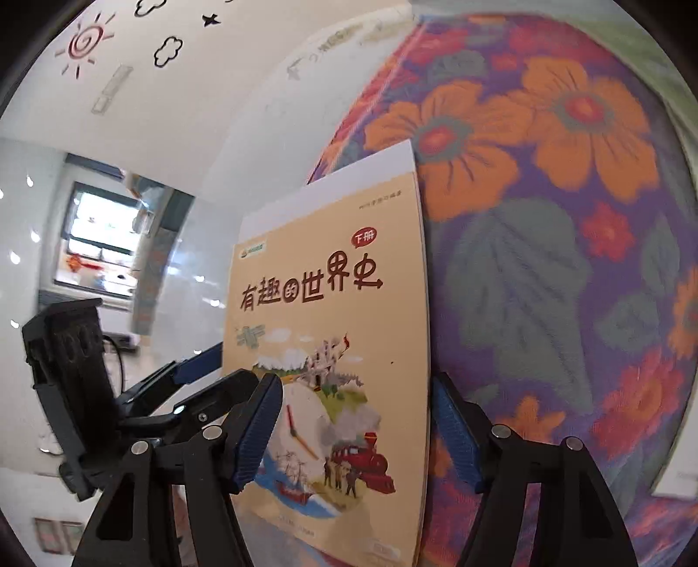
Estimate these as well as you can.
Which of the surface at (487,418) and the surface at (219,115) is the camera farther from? the surface at (219,115)
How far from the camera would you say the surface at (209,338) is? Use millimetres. approx. 271 mm
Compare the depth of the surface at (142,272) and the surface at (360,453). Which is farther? the surface at (142,272)
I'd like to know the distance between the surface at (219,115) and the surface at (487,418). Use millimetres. approx. 1443 mm
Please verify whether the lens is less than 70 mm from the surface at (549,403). no
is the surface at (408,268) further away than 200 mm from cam no
